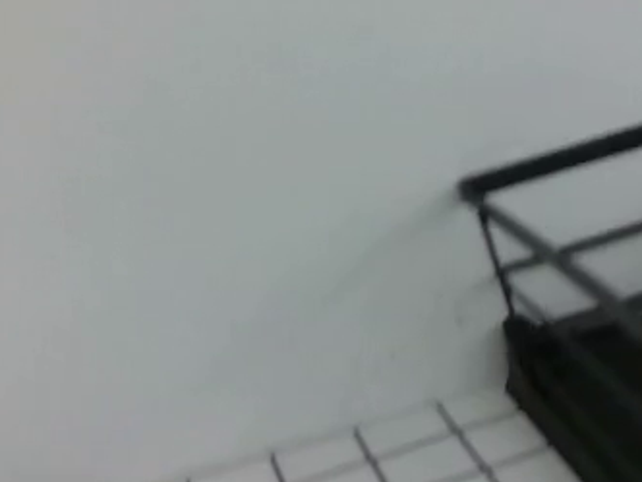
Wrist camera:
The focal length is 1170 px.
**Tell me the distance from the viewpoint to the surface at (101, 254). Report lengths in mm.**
Its depth is about 602 mm.

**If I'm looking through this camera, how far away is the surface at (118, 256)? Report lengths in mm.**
Roughly 604 mm.

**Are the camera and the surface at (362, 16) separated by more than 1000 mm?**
Nope.

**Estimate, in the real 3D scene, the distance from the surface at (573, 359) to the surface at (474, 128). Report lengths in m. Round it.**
Around 0.14 m.

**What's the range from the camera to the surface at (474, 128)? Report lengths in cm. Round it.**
63 cm.

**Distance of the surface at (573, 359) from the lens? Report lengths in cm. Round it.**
Looks like 65 cm.

